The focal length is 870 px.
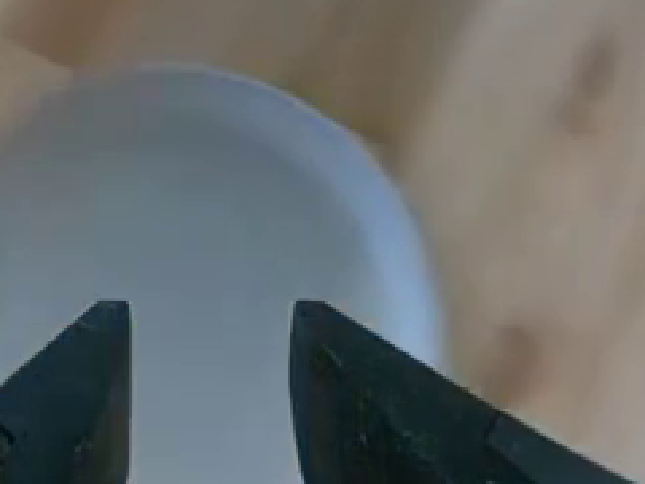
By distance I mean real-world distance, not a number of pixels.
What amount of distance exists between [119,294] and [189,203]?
0.145ft

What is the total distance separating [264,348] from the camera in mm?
324

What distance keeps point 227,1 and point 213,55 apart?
0.03 meters

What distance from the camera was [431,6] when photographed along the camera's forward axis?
0.38 meters

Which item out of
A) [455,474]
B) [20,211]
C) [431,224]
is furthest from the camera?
[431,224]

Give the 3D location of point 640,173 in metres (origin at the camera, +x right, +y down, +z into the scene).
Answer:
(0.122, -0.028, 0.373)

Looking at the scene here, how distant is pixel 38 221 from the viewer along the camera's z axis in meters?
0.32

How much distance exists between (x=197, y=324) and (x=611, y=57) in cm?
20.5

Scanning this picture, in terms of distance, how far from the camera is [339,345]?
0.306 ft

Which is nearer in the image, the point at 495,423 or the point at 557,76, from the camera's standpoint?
the point at 495,423

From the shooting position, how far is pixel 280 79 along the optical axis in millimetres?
353

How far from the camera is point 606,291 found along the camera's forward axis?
35.7 cm

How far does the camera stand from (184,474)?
0.31 meters

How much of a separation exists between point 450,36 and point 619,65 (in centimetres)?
7.0

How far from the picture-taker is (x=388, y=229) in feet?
1.09

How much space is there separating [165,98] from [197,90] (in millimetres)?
13

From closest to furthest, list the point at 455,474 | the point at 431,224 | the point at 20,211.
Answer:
1. the point at 455,474
2. the point at 20,211
3. the point at 431,224

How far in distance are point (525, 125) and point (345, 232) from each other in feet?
0.29

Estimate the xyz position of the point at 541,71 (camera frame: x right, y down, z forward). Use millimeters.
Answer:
(87, -70, 377)

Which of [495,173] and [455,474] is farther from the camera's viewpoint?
[495,173]

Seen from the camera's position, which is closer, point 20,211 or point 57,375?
point 57,375

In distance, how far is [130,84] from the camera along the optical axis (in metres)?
0.34

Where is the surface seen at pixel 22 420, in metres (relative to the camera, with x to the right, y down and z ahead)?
(-0.025, 0.015, 0.070)
